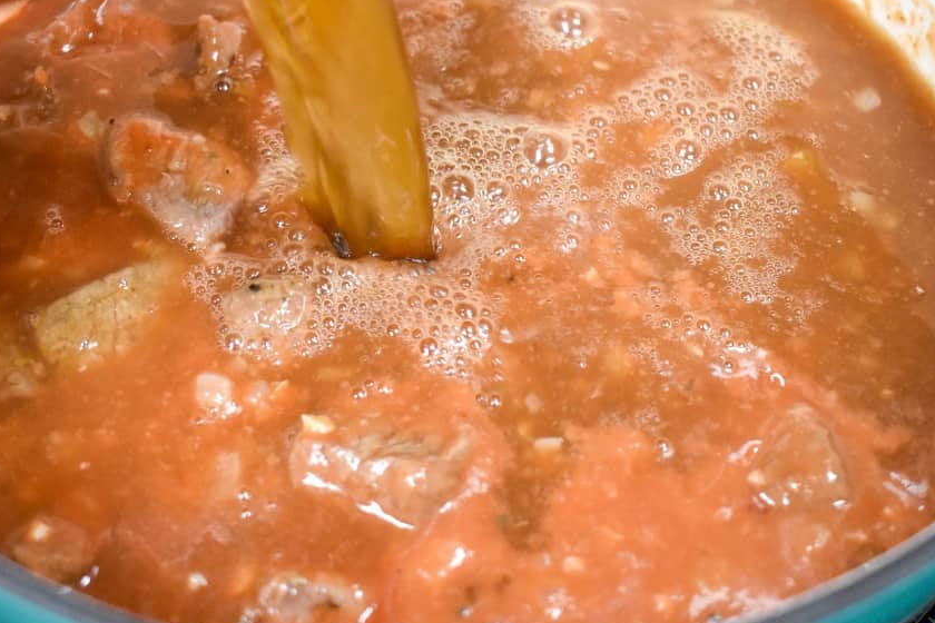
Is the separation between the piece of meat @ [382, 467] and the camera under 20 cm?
Nope.
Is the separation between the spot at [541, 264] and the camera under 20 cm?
Nope.
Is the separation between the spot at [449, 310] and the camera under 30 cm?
Nope.
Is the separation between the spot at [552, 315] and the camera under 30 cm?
Nope.
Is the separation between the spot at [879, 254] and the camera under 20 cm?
Nope.
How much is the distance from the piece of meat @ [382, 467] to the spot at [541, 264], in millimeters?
About 73 mm.
